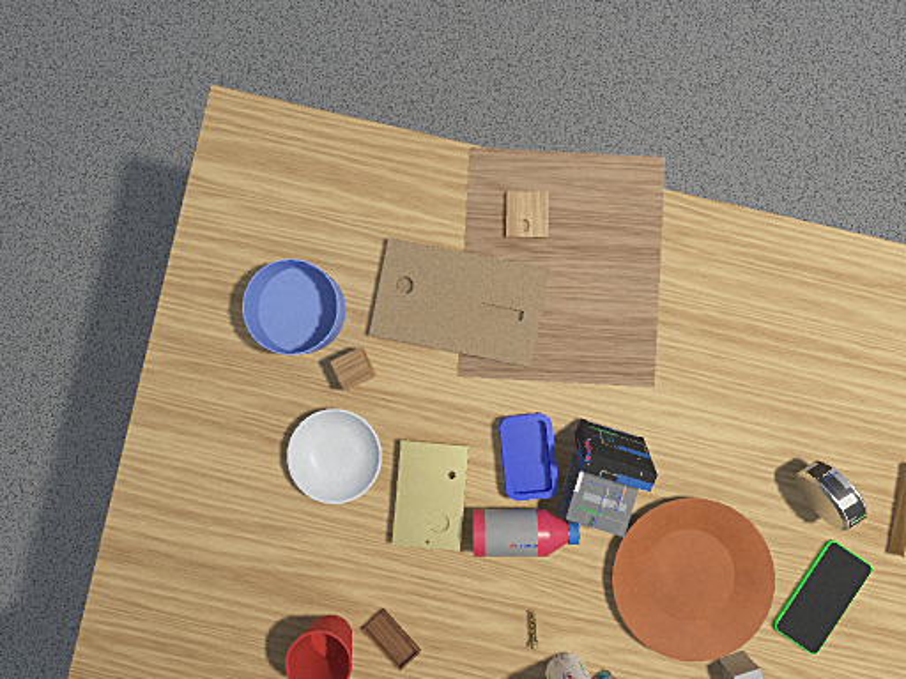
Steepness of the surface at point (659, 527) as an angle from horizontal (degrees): 22 degrees
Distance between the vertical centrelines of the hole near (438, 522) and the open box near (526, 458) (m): 0.15 meters
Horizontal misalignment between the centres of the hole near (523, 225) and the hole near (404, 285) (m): 0.18 meters
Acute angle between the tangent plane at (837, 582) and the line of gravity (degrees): 90 degrees
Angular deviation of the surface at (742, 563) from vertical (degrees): 69 degrees
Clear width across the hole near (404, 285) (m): 0.02 meters
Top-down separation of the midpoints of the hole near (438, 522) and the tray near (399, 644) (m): 0.17 meters
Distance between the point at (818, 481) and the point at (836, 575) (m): 0.16 meters
